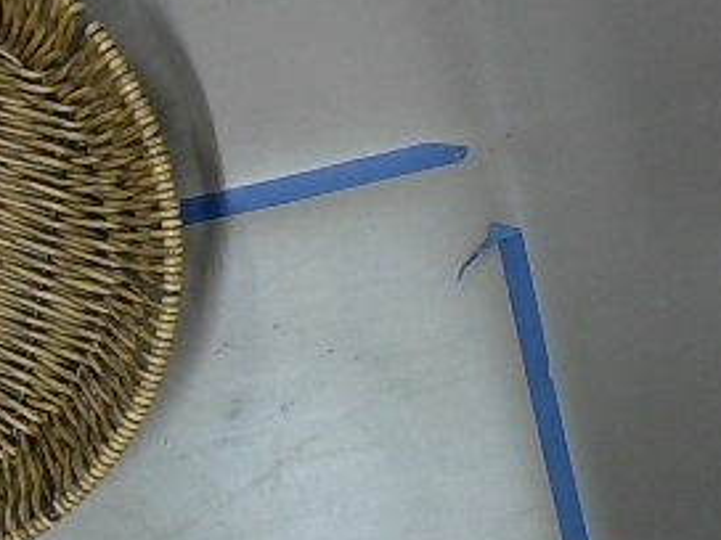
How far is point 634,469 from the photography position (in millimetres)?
460

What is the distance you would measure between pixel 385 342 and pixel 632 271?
3.82 inches

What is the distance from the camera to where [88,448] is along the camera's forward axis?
0.457m

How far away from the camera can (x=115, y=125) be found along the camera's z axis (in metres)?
0.446

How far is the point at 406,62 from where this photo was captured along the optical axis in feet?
1.498

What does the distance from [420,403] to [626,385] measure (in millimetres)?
79

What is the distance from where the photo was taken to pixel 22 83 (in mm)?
465

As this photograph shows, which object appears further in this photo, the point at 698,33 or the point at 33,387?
the point at 33,387

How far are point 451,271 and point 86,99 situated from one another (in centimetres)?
14.5

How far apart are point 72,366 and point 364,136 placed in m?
0.140

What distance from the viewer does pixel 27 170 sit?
469 millimetres

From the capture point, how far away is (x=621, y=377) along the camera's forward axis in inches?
18.01

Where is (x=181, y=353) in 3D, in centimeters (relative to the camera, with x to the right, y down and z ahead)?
(-6.8, 3.2, 47.4)

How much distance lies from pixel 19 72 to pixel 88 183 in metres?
0.047

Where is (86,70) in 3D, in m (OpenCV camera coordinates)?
(-0.095, -0.069, 0.443)

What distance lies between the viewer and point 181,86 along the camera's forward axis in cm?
46.6

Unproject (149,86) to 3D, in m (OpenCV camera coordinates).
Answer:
(-0.077, -0.068, 0.467)

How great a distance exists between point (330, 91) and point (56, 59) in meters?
0.097

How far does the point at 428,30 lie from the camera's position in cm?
45.5
